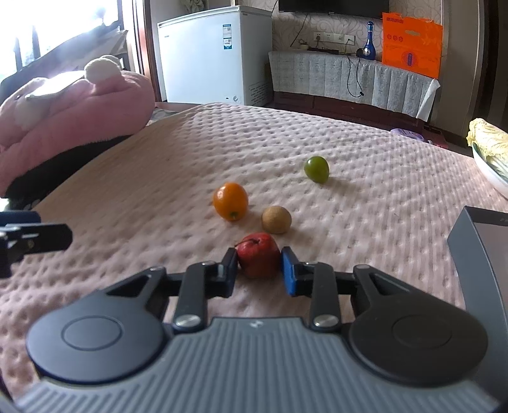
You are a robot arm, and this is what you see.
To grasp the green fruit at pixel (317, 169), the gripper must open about 2.9 centimeters.
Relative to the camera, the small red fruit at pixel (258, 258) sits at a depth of 13.0 centimeters.
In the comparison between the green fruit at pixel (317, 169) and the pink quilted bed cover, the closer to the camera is the green fruit.
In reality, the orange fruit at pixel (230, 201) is 3.1 centimeters wide.
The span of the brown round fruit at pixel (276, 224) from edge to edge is 2.5 centimeters.
